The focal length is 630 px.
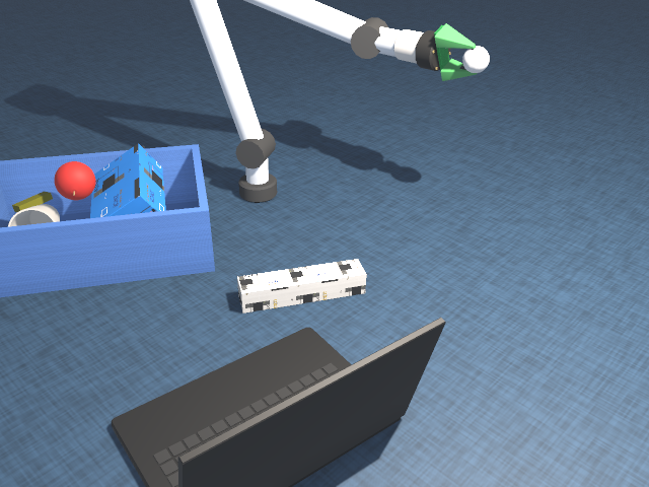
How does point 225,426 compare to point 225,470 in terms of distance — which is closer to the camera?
point 225,470

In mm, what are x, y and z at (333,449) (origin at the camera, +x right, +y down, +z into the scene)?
(10, 238, 726)

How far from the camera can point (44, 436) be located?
78.0cm

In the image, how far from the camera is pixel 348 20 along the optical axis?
1126 mm

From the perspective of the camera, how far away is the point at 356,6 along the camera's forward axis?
2.706m

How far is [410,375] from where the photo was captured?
0.719 meters

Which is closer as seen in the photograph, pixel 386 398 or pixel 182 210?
pixel 386 398

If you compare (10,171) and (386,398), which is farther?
(10,171)

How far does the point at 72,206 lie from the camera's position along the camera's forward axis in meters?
1.217

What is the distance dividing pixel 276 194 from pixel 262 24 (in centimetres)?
137.1

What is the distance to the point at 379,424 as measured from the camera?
76.9 cm

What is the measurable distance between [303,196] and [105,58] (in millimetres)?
1137

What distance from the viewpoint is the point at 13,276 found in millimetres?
995

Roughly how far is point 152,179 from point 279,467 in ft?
2.030

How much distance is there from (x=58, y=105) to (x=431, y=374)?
133.1 centimetres

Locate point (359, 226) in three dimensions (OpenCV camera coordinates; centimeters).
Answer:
(6.7, -3.2, 120.2)

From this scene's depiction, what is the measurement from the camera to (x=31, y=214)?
1.150 metres
